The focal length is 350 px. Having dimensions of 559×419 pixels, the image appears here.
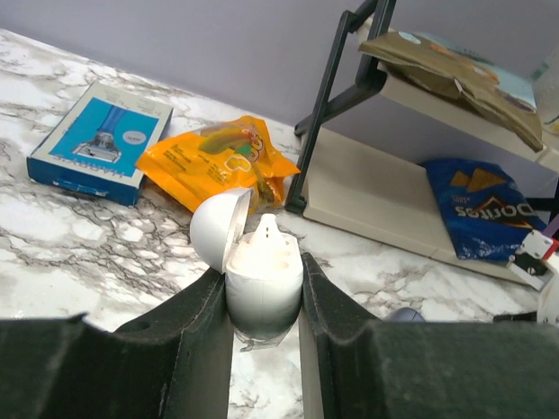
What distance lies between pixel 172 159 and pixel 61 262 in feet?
0.523

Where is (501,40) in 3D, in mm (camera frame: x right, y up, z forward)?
(384, 291, 604)

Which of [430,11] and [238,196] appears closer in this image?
[238,196]

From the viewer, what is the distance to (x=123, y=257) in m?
0.372

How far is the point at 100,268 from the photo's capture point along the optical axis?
0.355m

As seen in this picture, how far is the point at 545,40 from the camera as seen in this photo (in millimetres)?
607

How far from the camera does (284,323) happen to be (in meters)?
0.107

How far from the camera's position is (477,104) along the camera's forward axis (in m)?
0.331

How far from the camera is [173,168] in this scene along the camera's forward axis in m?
0.420

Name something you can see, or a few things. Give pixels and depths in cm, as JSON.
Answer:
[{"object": "white egg-shaped charging case", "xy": [263, 293], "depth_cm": 10.0}]

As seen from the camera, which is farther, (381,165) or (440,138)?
(440,138)

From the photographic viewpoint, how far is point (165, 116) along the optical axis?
20.10 inches

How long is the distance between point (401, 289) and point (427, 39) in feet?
1.067

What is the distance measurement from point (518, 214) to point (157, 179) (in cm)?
59.6

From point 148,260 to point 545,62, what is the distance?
608mm

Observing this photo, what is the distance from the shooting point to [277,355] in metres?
0.362

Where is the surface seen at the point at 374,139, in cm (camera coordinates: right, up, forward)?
(19.6, 14.3, 72.3)

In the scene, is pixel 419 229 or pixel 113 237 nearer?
pixel 113 237
